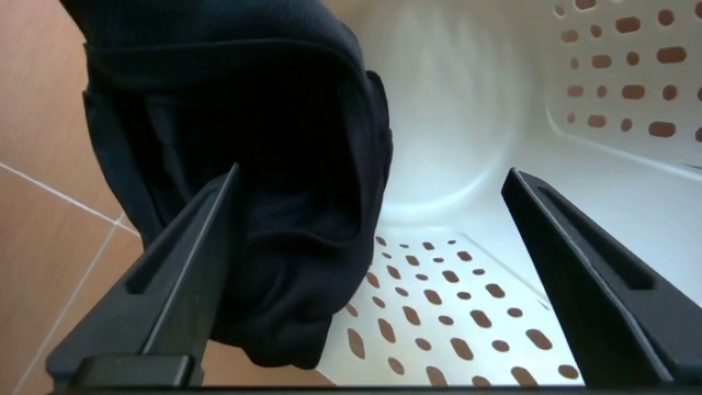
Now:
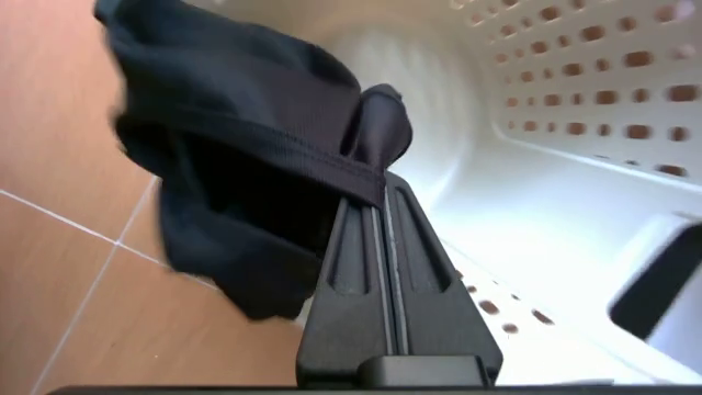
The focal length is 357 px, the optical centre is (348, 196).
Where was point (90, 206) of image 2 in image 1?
[87, 182]
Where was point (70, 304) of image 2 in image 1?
[66, 284]
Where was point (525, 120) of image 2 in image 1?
[592, 113]
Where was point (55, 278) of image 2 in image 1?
[49, 256]
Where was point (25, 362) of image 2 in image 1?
[20, 340]
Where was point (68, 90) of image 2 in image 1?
[63, 49]
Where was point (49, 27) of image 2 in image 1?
out of view
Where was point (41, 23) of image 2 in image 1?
out of view
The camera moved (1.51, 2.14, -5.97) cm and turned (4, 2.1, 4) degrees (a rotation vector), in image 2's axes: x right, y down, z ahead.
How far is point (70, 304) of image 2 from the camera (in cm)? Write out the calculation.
In image 1: (66, 284)
Lens distortion: small
With the camera's turn undone = (66, 284) rotated by (-4, -2.1, -4) degrees = (46, 335)
Disparity in y = 335 - 304 = 31 px
Pixels from centre = 335 - 196 = 139 px
Depth = (focal length * move down - pixels from centre * move ahead) / disparity = (357 * 2.14 - 139 * (-5.97)) / 31 = (763.98 - (-829.83)) / 31 = 1593.81 / 31 = 51.4 cm
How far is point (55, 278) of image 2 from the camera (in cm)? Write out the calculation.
In image 1: (49, 256)
Lens distortion: small
With the camera's turn undone = (49, 256) rotated by (-4, -2.1, -4) degrees = (27, 307)
Disparity in y = 307 - 278 = 29 px
Pixels from centre = 307 - 196 = 111 px
Depth = (focal length * move down - pixels from centre * move ahead) / disparity = (357 * 2.14 - 111 * (-5.97)) / 29 = (763.98 - (-662.67)) / 29 = 1426.65 / 29 = 49.2 cm
